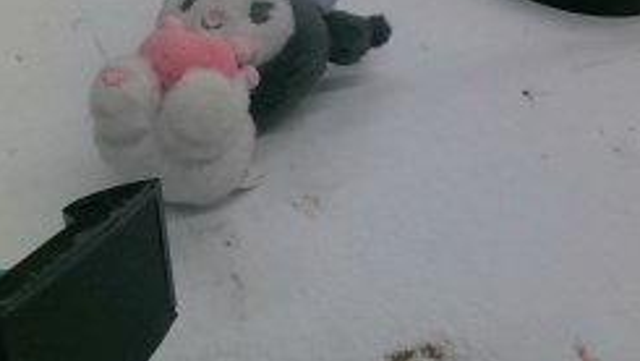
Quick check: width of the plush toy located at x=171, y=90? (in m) The plush toy located at x=171, y=90: about 0.046 metres.
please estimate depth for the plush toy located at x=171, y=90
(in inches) About 6.8 inches from the camera.
